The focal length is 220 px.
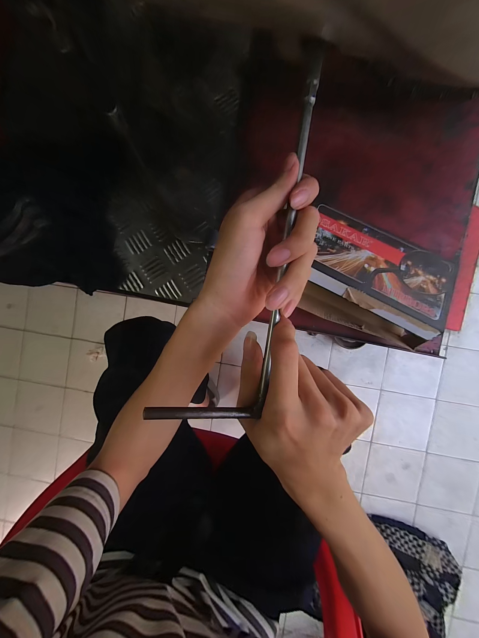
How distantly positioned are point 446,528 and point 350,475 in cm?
39.2

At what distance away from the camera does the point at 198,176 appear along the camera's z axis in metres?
0.362

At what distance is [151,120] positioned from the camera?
1.157ft

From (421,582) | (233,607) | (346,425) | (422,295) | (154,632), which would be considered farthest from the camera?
(421,582)

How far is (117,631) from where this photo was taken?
18.2cm

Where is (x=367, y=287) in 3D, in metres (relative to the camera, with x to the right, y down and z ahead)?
(0.160, -0.039, 0.277)

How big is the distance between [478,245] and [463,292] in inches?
6.76

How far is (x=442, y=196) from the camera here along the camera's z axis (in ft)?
1.143

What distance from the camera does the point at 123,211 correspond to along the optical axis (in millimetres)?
373

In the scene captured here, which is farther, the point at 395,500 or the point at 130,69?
the point at 395,500

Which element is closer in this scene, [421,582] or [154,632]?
[154,632]

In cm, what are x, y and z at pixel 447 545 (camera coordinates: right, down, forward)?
(78.0, 85.0, 83.2)

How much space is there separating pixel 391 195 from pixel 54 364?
120.9 centimetres

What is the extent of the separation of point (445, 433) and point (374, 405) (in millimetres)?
284

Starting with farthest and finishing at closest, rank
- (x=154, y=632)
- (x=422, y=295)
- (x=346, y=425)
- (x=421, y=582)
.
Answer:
1. (x=421, y=582)
2. (x=422, y=295)
3. (x=154, y=632)
4. (x=346, y=425)

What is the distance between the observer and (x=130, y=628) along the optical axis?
7.38 inches

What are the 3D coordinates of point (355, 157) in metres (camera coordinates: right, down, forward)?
(0.183, -0.255, 0.349)

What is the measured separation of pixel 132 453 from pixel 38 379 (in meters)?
0.980

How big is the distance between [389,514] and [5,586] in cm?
115.0

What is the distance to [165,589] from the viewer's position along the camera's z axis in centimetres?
23.8

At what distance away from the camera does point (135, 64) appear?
34.6 centimetres

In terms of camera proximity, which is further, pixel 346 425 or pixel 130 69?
pixel 130 69

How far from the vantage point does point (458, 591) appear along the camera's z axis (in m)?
0.846
